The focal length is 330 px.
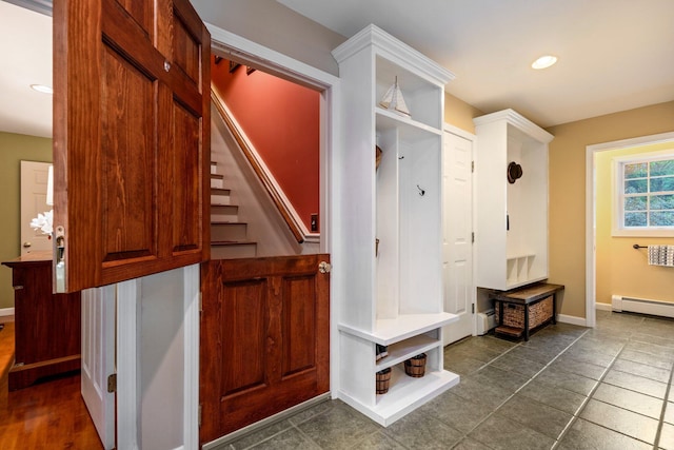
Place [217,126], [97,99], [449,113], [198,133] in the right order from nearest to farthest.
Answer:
[97,99] < [198,133] < [449,113] < [217,126]

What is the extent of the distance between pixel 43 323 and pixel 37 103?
2.31 meters

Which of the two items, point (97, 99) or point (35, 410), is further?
point (35, 410)

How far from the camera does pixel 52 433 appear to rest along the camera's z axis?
1.84m

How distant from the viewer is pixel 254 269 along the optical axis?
1.84 meters

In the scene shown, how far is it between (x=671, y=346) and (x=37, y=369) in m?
5.40

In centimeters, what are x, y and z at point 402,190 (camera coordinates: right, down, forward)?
(53, -28, 264)

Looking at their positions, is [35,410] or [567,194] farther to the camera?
[567,194]

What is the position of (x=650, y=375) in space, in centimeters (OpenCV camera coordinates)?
(237, 114, 248)

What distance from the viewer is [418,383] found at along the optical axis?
2.27m

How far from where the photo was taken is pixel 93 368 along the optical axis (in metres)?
1.89

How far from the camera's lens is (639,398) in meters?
2.15

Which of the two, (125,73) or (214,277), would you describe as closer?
(125,73)

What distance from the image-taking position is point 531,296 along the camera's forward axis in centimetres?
336

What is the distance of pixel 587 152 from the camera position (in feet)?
12.5

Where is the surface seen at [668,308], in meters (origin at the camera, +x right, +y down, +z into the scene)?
(4.12, 1.04, 4.09)

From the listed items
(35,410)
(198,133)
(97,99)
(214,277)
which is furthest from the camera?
(35,410)

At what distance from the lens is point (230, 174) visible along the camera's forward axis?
354cm

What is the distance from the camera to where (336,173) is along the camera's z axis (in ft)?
6.91

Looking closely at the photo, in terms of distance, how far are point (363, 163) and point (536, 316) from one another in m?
2.81

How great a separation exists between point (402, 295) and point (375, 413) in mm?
930

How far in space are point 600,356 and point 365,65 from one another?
3.12m

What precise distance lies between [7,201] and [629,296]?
8.26 m
